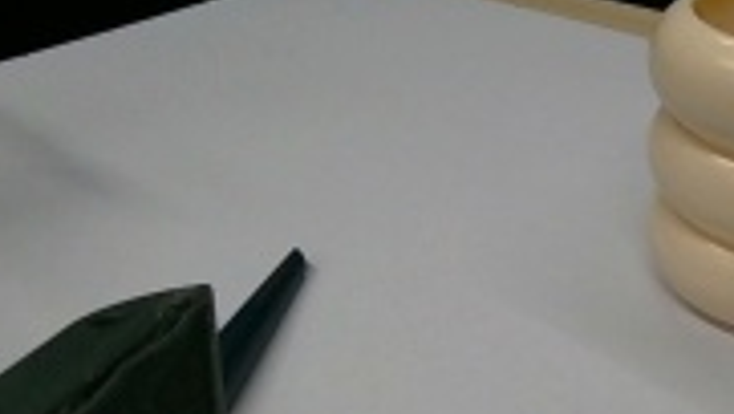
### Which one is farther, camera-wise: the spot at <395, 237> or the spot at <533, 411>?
The spot at <395, 237>

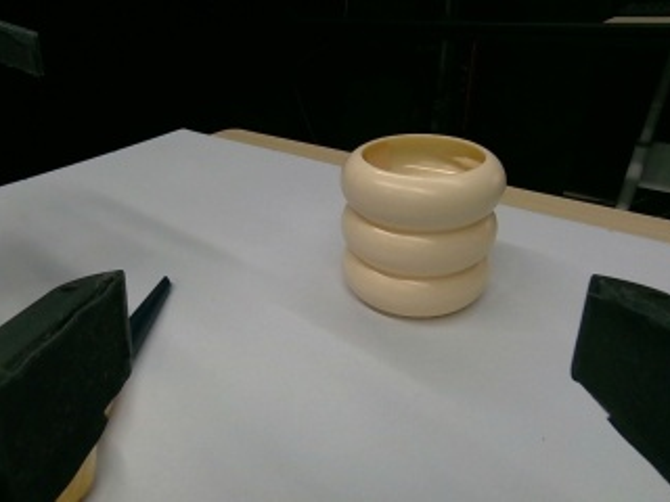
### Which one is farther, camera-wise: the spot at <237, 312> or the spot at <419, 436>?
The spot at <237, 312>

